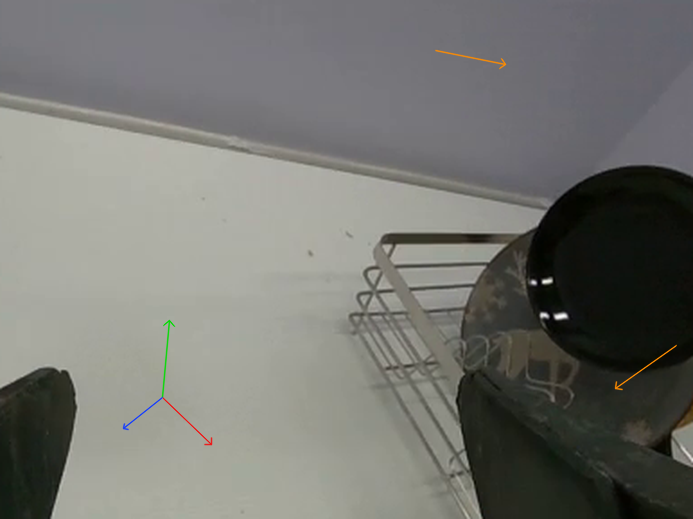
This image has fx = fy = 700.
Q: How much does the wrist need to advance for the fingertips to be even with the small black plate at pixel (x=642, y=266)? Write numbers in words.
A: Twenty-five centimetres
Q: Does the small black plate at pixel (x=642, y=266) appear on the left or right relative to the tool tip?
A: Right
